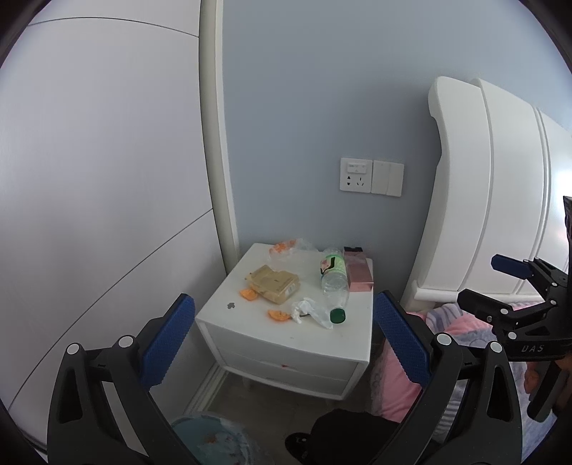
The distance between the lens and the green cap at (337, 316) is 40.7 cm.
The crumpled white wrapper at (307, 310) sits 43.8 cm from the camera.
The camera is separated from the gold box at (274, 281) by 51.1 cm.
The range from the camera to the white nightstand at (250, 332) is 41.5 cm.
Seen from the camera, the pink box at (357, 271) lies at a depth of 52.4 cm.
